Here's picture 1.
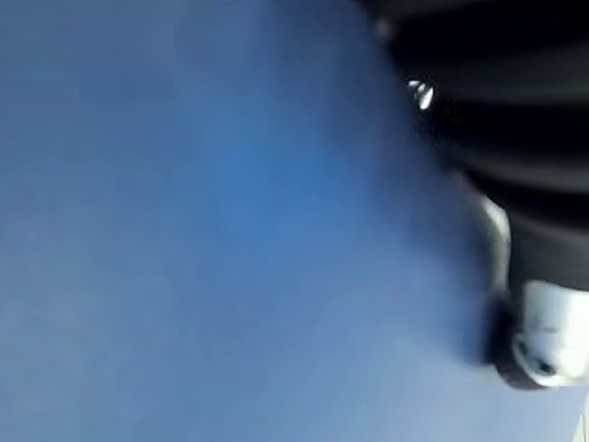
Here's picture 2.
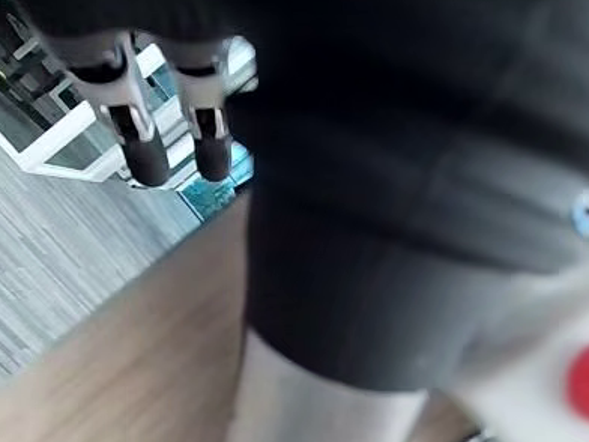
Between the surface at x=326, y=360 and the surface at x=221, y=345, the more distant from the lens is the surface at x=221, y=345.
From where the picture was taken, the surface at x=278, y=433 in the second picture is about 6.3 centimetres away.
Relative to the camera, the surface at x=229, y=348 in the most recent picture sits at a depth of 11.0 centimetres.
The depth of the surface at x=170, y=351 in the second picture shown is 10.9 centimetres.
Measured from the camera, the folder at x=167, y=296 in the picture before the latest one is 5.7 centimetres away.
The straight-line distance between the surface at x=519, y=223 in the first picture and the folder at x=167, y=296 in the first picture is 5.9 centimetres.
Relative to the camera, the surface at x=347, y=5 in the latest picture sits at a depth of 4.6 centimetres.
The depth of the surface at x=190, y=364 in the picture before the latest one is 5.9 centimetres.
